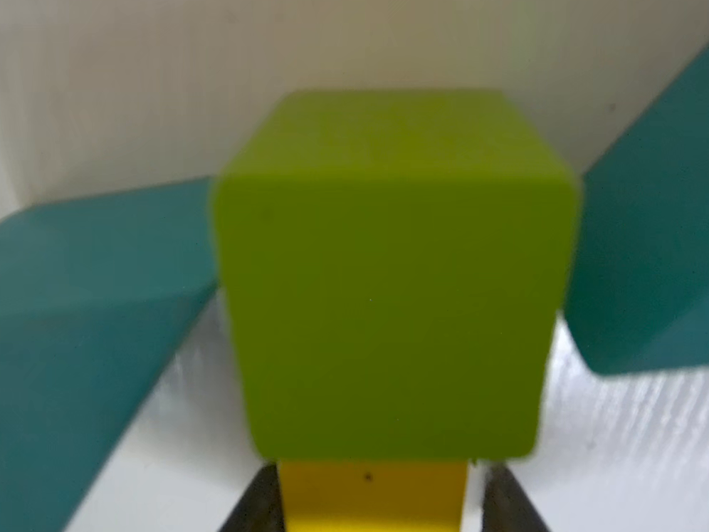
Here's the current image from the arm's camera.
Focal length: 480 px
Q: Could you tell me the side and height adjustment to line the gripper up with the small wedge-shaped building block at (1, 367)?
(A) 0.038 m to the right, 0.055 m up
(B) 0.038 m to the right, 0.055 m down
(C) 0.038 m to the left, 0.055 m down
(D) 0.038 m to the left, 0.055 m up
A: (D)
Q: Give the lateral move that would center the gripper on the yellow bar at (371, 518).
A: 0.003 m to the left.
